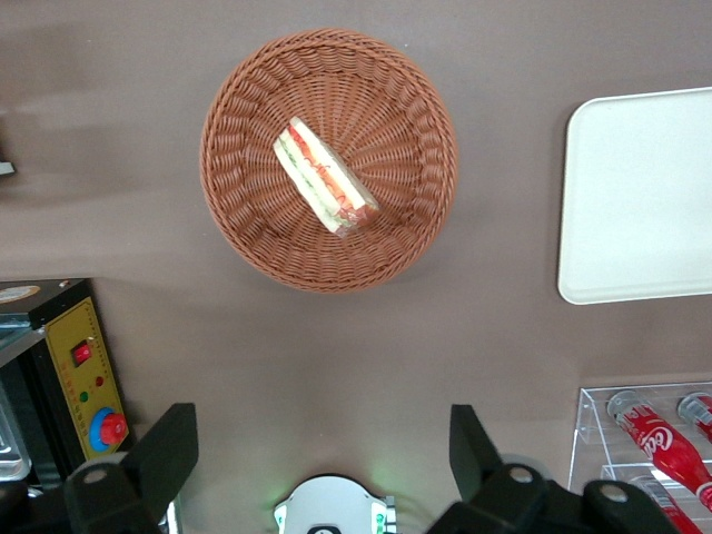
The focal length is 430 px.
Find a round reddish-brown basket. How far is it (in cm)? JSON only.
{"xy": [256, 234], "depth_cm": 53.9}
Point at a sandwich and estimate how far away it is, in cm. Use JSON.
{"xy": [324, 177], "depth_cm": 44.9}
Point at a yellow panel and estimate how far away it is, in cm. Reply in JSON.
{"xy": [83, 378], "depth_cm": 56.3}
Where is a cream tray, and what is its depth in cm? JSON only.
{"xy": [641, 200], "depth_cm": 54.9}
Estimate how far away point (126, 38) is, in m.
0.493
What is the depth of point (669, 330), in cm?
61.3
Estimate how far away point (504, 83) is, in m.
0.506
